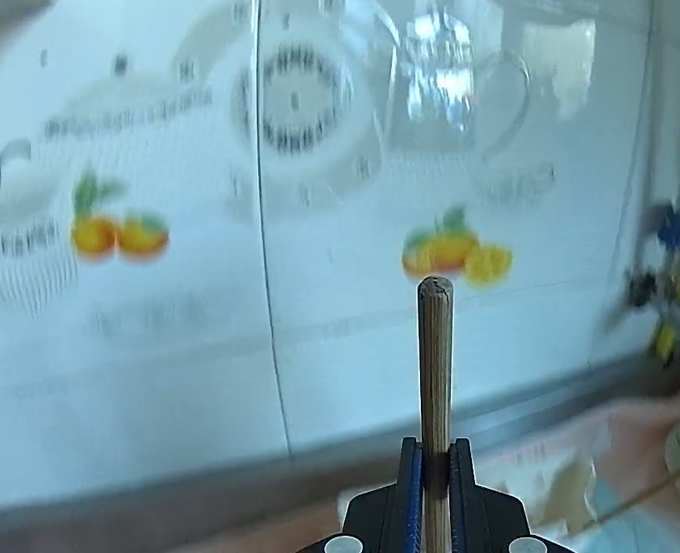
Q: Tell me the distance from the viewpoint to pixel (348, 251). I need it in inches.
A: 13.2 in.
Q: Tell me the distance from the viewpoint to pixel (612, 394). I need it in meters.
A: 0.467 m.
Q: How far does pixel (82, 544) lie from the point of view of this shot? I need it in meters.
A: 0.326 m.
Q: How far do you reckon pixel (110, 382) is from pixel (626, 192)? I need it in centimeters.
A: 46.6 cm.
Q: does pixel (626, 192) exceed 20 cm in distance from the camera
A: Yes.
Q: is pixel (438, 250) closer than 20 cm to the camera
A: No.
